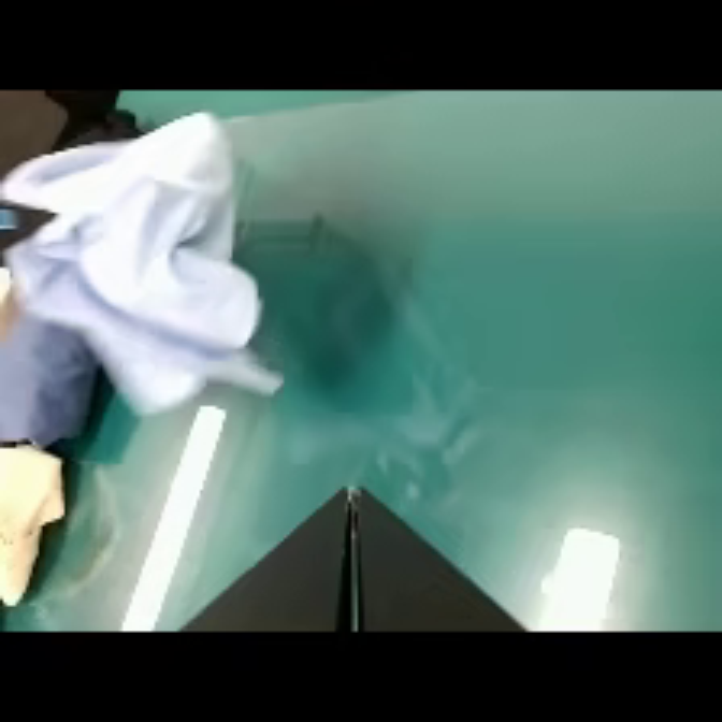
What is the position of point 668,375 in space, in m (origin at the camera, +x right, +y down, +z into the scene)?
(0.220, -0.016, 0.458)

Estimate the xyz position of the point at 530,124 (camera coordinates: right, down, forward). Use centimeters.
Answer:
(16.7, -21.4, 57.2)

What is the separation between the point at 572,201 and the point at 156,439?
1.482ft

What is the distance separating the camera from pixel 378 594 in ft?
0.38

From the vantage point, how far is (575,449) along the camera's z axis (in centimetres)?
48.2

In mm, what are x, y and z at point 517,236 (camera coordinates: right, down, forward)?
(152, -123, 552)

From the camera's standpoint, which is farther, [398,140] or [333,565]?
[398,140]

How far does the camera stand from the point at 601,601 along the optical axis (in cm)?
44.7

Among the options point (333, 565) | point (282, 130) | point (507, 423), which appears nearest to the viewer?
point (333, 565)

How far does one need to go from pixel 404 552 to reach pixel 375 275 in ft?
1.70

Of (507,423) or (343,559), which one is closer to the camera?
(343,559)

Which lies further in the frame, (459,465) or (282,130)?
(282,130)

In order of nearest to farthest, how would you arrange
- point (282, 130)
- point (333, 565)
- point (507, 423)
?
point (333, 565) < point (507, 423) < point (282, 130)

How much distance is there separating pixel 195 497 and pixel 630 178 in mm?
450

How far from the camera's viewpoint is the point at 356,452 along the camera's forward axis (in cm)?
59.1

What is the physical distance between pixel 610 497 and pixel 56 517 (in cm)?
58.4

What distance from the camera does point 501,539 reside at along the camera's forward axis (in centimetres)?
49.6

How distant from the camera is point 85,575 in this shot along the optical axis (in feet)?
2.51

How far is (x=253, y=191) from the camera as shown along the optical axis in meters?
0.77

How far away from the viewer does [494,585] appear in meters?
0.49

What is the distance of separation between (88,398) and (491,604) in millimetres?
771

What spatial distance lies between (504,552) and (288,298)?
31.8cm

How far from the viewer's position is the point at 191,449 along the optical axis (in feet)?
2.35
